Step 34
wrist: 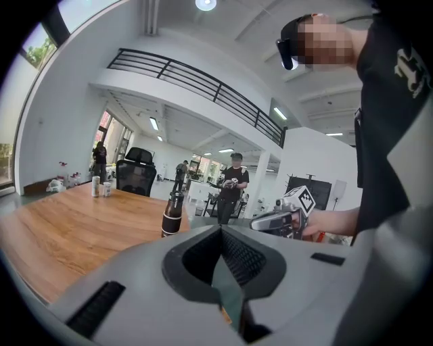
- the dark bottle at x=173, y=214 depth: 1.4 ft
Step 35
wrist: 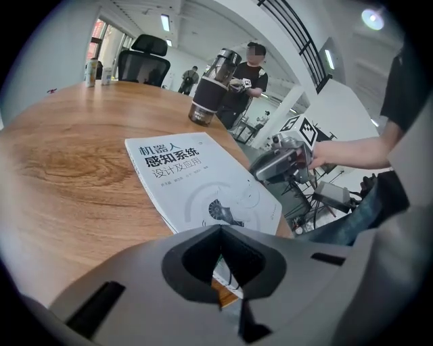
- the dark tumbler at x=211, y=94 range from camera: 0.8 ft
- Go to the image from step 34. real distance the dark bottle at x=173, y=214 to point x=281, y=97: 16.8 ft
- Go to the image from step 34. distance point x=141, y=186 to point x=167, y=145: 17.6 ft
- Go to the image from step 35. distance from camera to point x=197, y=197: 0.4 ft
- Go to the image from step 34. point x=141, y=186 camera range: 3.7 ft
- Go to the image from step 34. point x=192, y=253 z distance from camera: 0.2 ft
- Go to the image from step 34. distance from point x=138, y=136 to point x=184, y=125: 12.0 ft
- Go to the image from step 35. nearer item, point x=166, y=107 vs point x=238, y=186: Point x=238, y=186
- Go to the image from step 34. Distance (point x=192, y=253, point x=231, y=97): 11.3 ft
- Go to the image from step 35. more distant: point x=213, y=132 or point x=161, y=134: Point x=213, y=132
